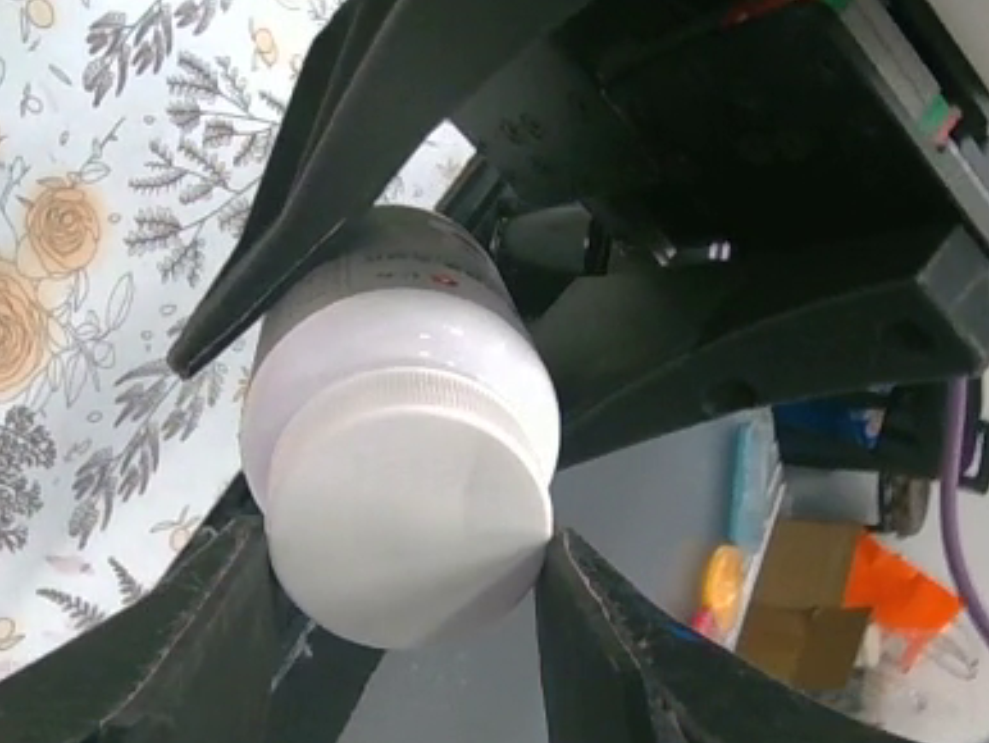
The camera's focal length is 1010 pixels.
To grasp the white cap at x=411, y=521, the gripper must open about 38 millimetres.
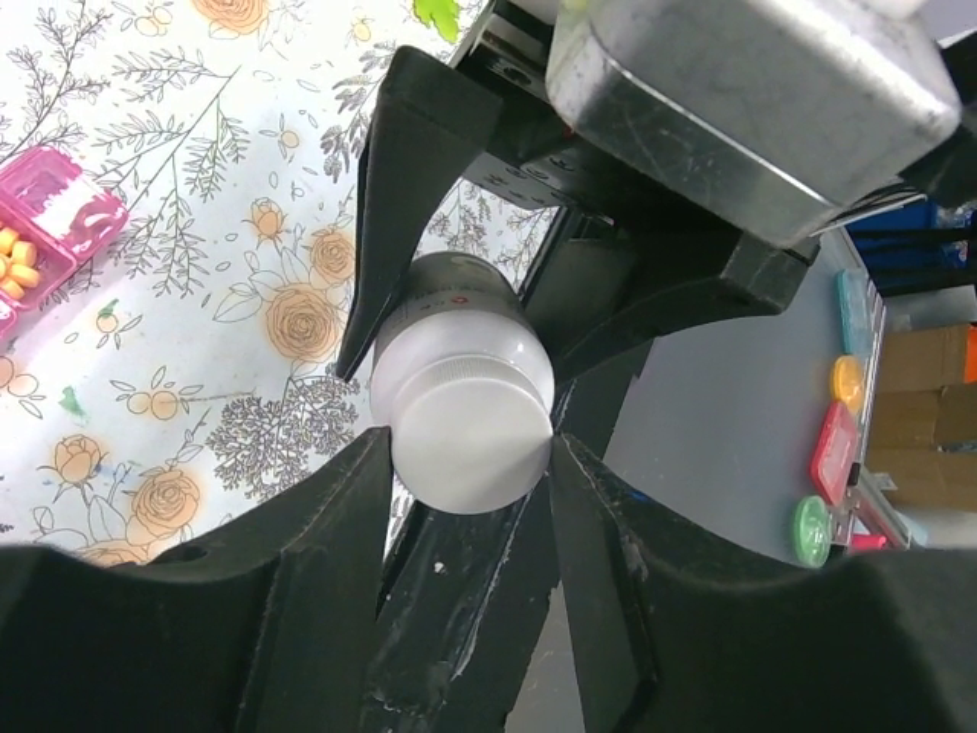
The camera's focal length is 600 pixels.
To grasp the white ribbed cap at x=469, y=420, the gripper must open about 37 millimetres.
